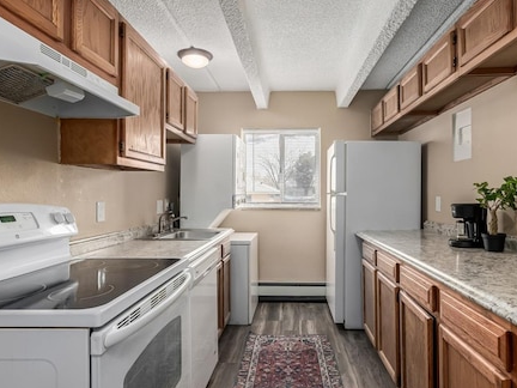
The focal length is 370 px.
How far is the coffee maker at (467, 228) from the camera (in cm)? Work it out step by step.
Endpoints: (467, 202), (467, 248)
True size ≈ 26.5 cm
Size in the image = 248 − 202 = 46 px
Distance from the camera = focal length × true size / size in the image = 370 × 26.5 / 46 = 213.2 cm
